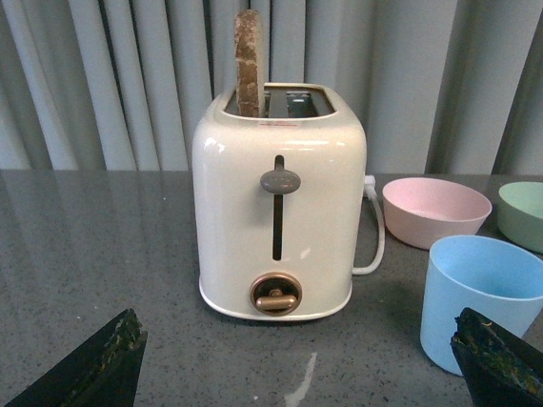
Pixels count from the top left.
Which way is the pink bowl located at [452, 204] from the gripper, left or right?
A) right B) left
A)

how much to nudge the hand left or right for the blue cup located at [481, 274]
A) 16.2 centimetres left B) 16.2 centimetres right
B)

How far ahead of your fingertips is the toaster, counting only the way the gripper faces?
A) 7.4 centimetres B) 4.1 centimetres C) 13.4 centimetres D) 2.3 centimetres
C)

Camera-to-pink bowl range?
A) 46.3 centimetres B) 20.9 centimetres C) 31.1 centimetres
A)

What's the along-axis gap between the gripper tips and the blue cup?
A) 40.2 centimetres B) 64.3 centimetres C) 15.7 centimetres D) 25.1 centimetres
C)

